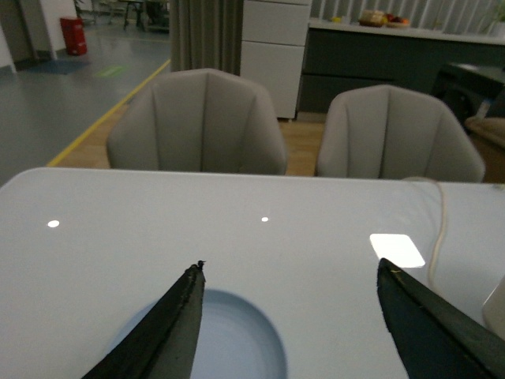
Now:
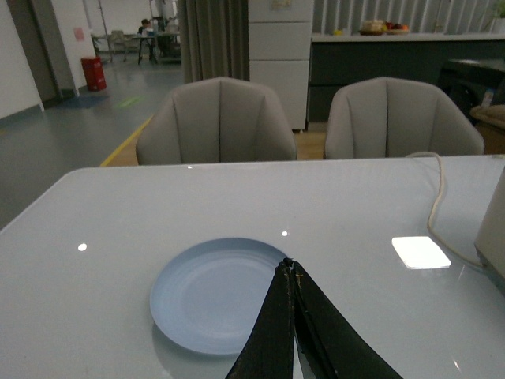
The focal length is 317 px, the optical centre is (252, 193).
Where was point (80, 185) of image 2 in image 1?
[34, 191]
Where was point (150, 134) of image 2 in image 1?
[123, 129]
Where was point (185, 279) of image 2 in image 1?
hidden
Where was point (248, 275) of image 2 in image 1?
[222, 340]
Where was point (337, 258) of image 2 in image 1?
[326, 318]
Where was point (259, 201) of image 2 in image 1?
[241, 229]
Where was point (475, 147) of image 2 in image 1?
[475, 171]
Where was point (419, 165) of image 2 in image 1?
[417, 191]
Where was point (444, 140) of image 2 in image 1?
[444, 160]
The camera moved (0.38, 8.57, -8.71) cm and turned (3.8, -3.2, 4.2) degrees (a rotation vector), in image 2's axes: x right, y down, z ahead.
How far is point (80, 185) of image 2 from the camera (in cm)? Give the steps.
Same point in image 1: (34, 191)
Lens distortion: small
Without the rotation = (34, 191) rotated by (-3.8, 3.2, -4.2) degrees = (60, 227)
Parallax in y = 227 − 185 = 42 px
Pixels from centre = 227 − 193 = 34 px
Depth = (focal length × move down − pixels from centre × move ahead) ÷ parallax = (317 × 8.57 − 34 × (-8.71)) ÷ 42 = (2716.69 − (-296.14)) ÷ 42 = 3012.83 ÷ 42 = 71.7 cm
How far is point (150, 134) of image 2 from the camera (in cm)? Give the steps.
Same point in image 1: (123, 129)
Lens distortion: small
Without the rotation = (123, 129) rotated by (-3.8, 3.2, -4.2) degrees = (141, 160)
Parallax in y = 160 − 134 = 26 px
Pixels from centre = 160 − 193 = -33 px
Depth = (focal length × move down − pixels from centre × move ahead) ÷ parallax = (317 × 8.57 − (-33) × (-8.71)) ÷ 26 = (2716.69 − 287.43) ÷ 26 = 2429.26 ÷ 26 = 93.4 cm
